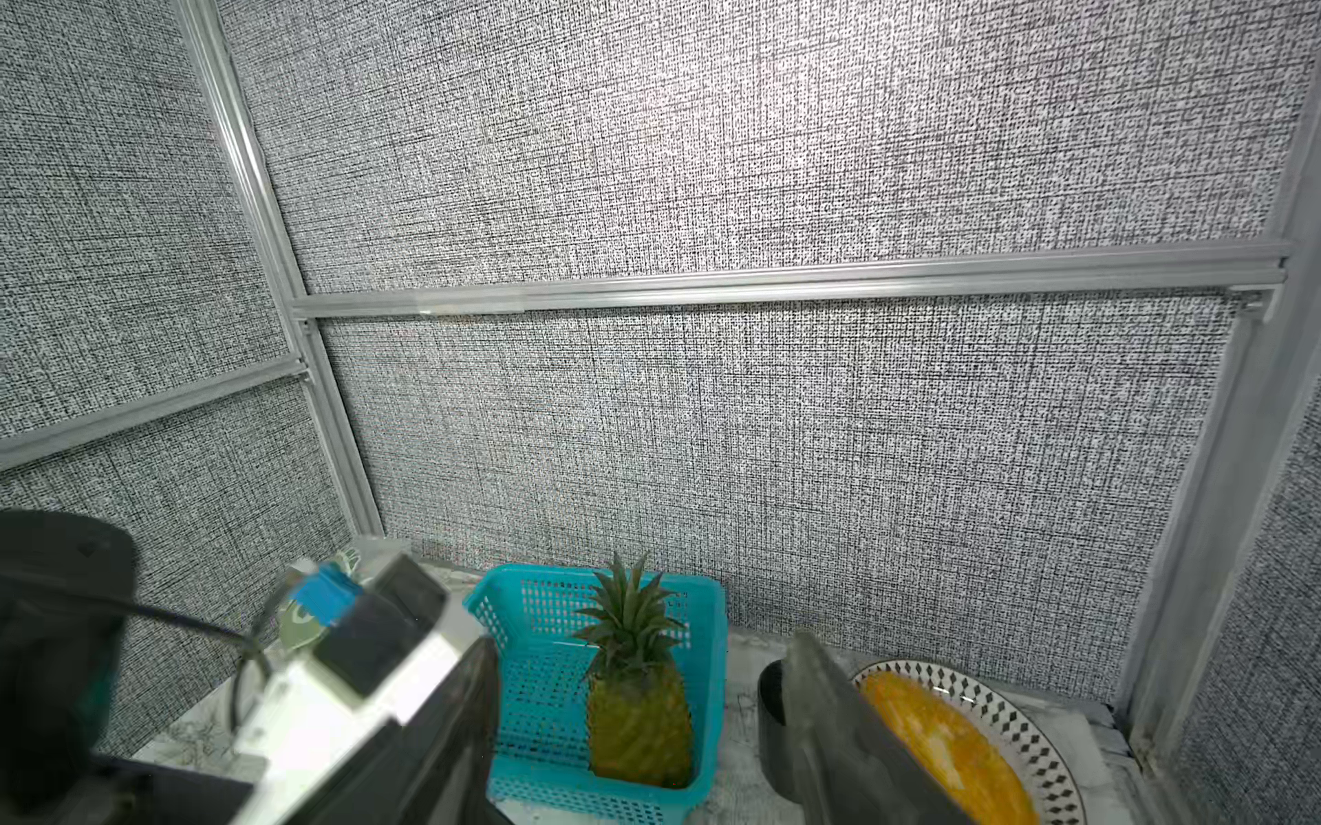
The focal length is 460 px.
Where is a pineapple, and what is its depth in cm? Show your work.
Position in the image: (640, 723)
Edge pixels: (586, 676), (677, 668)
Size in the image = sqrt((677 - 586)^2 + (676 - 668)^2) = 91 px
Real size ≈ 9.0 cm
Depth = focal length * real size / size in the image = 460 * 9.0 / 91 = 45.5 cm
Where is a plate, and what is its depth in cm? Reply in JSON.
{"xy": [993, 714], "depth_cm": 51.8}
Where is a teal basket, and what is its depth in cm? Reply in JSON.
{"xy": [525, 599], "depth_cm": 69.4}
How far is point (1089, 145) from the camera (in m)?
0.404
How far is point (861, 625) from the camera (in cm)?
64.4
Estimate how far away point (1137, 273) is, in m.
0.403
